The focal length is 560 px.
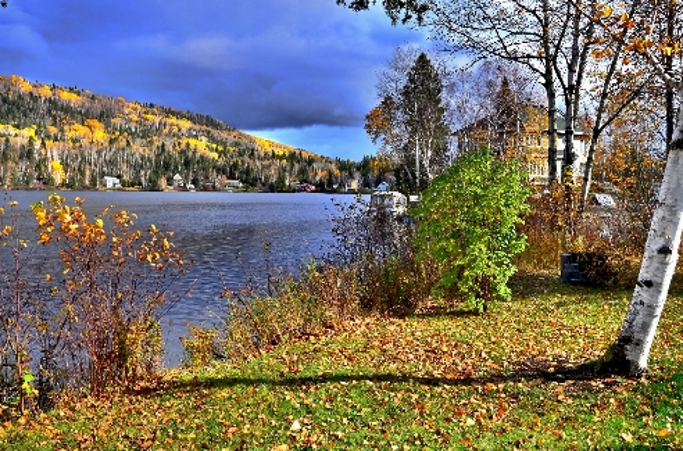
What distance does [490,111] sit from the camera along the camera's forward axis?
2844 centimetres

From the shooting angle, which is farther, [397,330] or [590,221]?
[590,221]

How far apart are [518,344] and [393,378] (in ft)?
7.51

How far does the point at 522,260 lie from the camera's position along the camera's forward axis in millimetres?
15367

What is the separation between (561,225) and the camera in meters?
15.9

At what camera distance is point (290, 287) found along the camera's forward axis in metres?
12.0

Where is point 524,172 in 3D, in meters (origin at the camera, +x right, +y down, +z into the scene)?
(3.46, -1.01, 10.65)

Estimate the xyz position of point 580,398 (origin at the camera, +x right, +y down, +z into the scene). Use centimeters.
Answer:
(259, 188, 620)

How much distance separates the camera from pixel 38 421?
266 inches

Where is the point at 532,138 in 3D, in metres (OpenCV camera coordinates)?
(12.55, -5.77, 36.84)

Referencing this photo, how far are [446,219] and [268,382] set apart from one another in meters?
4.77

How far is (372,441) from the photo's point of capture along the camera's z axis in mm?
5449

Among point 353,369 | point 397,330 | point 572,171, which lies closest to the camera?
point 353,369

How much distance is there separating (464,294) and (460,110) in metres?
22.1

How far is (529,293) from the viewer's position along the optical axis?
474 inches

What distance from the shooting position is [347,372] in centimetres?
748

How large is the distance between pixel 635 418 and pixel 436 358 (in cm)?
271

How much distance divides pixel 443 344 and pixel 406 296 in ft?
10.5

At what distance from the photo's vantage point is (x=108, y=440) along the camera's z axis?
5880 mm

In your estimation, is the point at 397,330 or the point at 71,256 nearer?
the point at 71,256

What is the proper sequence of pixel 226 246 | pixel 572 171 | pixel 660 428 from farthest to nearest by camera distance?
pixel 226 246 → pixel 572 171 → pixel 660 428

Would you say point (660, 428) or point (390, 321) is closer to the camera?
point (660, 428)

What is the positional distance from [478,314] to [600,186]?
59.7 feet
